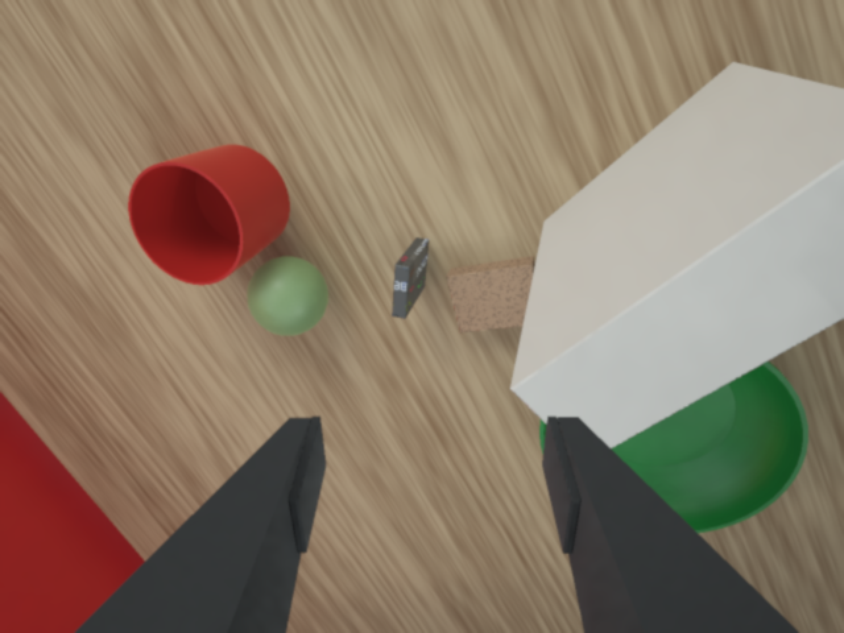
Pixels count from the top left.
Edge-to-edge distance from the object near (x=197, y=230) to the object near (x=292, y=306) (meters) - 0.008 m
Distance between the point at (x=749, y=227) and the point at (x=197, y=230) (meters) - 0.366 m
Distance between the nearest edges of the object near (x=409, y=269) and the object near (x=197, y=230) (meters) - 0.093 m
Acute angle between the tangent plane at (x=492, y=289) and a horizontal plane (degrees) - 0°
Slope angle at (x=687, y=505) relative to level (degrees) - 52°
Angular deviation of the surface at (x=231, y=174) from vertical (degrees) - 1°
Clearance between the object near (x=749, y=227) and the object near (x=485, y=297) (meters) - 0.021 m
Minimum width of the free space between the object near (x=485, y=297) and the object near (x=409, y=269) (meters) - 0.017 m
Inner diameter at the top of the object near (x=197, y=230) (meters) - 0.075 m
